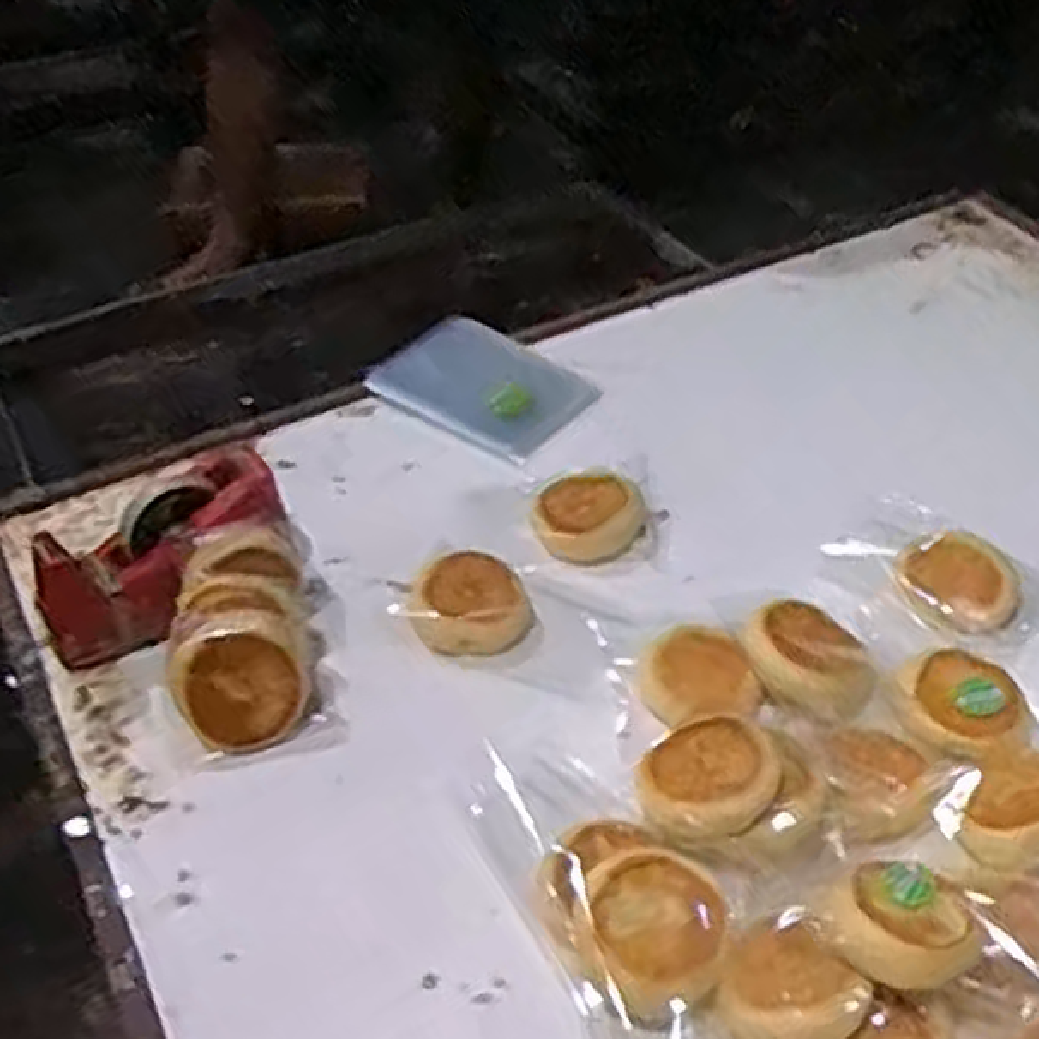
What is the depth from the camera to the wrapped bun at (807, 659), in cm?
94.3
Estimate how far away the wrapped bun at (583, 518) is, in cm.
109.0
